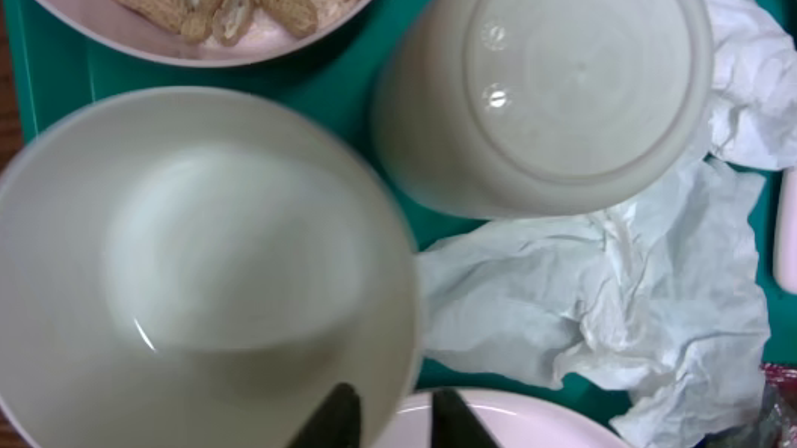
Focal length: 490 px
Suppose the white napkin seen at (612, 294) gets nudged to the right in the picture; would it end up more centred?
no
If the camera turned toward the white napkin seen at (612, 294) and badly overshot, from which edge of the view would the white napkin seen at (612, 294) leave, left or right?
left
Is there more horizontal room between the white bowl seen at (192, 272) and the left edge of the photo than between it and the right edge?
no
